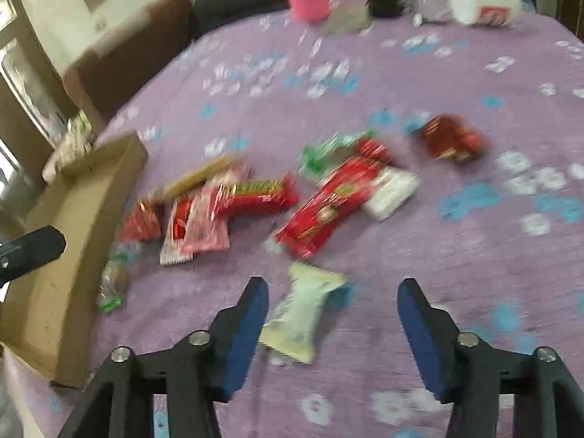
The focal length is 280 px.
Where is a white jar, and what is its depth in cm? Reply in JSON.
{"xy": [475, 0], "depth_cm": 30.5}
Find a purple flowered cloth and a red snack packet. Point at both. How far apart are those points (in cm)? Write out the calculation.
Purple flowered cloth: at (567, 239), depth ~ 15.0 cm
Red snack packet: at (347, 189), depth ~ 19.2 cm
Difference in the image plane ~ 16.3 cm
Depth difference = 19.2 - 15.0 = 4.2 cm
Straight-line distance = sqrt(difference in the image plane**2 + depth difference**2) = sqrt(16.3**2 + 4.2**2) = 16.8 cm
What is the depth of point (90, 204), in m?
0.284
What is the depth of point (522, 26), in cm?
34.6
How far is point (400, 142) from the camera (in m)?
0.233
